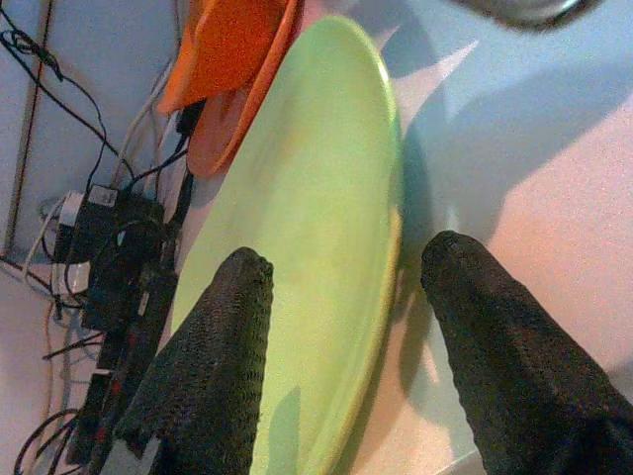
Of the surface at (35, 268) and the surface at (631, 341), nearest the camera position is the surface at (631, 341).
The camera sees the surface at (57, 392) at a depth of 56.7 cm.
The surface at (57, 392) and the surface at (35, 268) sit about 19.4 cm from each other.
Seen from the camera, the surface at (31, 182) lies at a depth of 59.1 cm.
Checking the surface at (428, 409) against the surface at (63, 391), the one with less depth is the surface at (428, 409).
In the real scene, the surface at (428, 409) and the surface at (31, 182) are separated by 67.2 cm, point to point.
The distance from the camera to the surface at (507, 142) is 11.7 cm.
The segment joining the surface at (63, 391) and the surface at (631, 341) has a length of 68.1 cm.
